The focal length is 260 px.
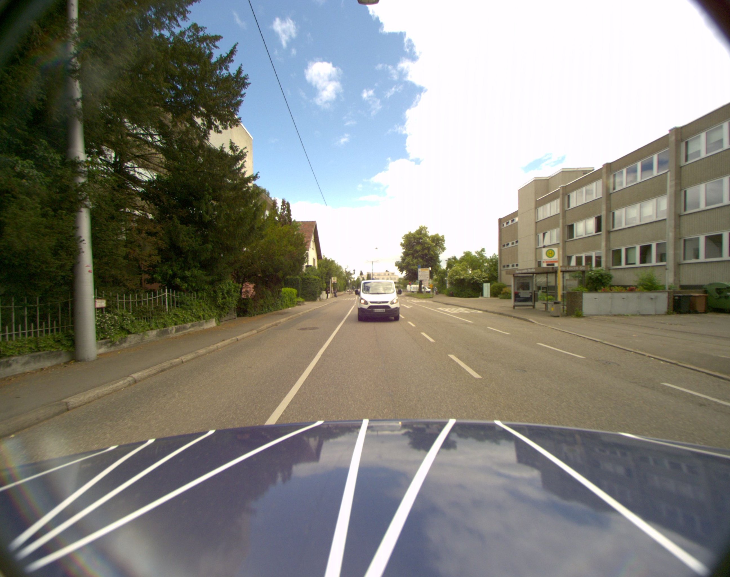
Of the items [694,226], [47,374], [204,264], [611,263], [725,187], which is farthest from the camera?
[611,263]

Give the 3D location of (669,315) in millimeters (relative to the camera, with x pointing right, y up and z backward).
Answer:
(12900, -1018, -10916)

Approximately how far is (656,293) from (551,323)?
590 cm

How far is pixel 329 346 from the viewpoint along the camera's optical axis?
753 cm

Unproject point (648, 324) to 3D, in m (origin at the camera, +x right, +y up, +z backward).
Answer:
(10.08, -1.17, -9.16)

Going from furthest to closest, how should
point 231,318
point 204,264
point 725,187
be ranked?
point 725,187 > point 231,318 > point 204,264

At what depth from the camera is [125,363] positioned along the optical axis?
567 centimetres

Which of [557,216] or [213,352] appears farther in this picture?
[557,216]

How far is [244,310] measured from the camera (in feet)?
43.1

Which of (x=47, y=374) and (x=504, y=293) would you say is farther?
(x=504, y=293)

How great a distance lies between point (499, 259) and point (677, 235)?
2302 centimetres

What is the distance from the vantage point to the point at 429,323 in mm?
11202

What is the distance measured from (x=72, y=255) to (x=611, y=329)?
14.9 m

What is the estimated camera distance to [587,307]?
1190 cm

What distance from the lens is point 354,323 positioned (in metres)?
12.2

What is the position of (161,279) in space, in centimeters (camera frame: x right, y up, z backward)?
(-673, 40, -841)

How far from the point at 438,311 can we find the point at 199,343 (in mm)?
13375

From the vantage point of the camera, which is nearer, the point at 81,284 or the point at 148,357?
the point at 81,284

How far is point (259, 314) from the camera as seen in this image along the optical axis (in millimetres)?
14429

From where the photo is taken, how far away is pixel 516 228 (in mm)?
36237

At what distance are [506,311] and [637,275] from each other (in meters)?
14.2

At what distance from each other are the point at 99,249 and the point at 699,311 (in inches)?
850

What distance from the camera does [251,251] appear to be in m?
12.0
